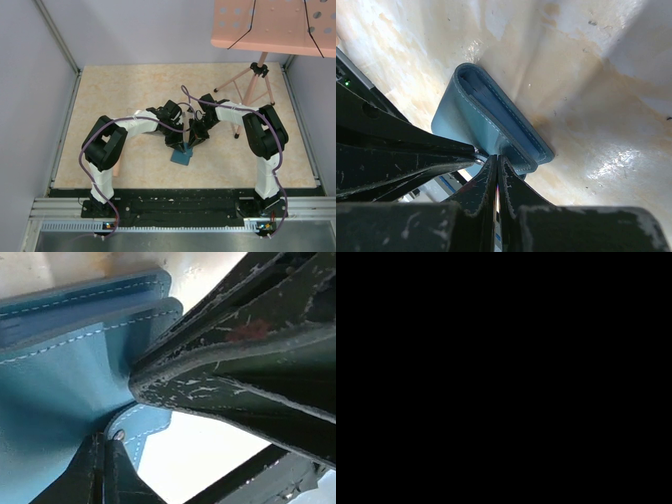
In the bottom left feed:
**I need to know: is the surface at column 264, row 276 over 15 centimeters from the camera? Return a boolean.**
False

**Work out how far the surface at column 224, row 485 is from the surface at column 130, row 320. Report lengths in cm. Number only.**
23.0

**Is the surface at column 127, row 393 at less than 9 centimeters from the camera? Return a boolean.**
False

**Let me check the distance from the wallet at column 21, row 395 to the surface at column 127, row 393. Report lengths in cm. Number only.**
3.8

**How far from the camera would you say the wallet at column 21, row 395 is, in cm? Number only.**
12.2

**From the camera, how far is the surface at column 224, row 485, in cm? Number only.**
33.1

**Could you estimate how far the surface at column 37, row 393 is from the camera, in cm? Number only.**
12.4

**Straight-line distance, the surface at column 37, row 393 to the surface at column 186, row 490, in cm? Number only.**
18.3

